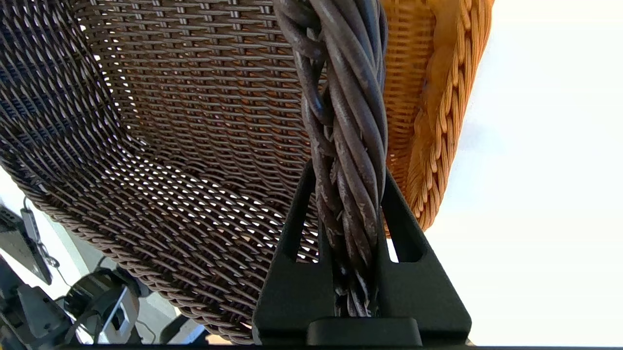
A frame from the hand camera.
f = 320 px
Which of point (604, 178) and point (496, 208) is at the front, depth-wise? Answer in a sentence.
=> The nearer one is point (604, 178).
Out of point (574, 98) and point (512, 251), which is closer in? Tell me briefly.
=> point (574, 98)
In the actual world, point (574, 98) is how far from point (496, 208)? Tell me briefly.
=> 11.7 cm
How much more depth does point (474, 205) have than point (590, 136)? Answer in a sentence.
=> Point (474, 205) is farther by 6.6 cm.
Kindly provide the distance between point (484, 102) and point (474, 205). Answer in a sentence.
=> I'd say 10.6 cm.
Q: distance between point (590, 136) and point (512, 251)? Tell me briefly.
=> Roughly 13.0 cm in a straight line.
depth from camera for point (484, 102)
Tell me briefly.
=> 28.5 cm from the camera.
